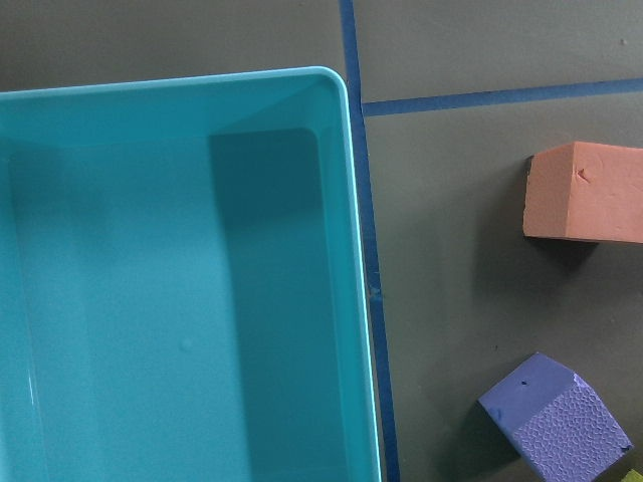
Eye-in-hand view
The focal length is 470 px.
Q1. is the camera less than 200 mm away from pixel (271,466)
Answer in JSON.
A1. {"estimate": false}

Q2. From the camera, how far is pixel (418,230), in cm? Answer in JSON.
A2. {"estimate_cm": 34.9}

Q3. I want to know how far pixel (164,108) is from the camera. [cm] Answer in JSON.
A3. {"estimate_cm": 27.1}

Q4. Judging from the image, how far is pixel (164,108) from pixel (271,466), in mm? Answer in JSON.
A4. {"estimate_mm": 263}

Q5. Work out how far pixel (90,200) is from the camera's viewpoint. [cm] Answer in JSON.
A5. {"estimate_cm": 33.3}

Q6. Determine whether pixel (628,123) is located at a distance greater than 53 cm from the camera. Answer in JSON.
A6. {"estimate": false}

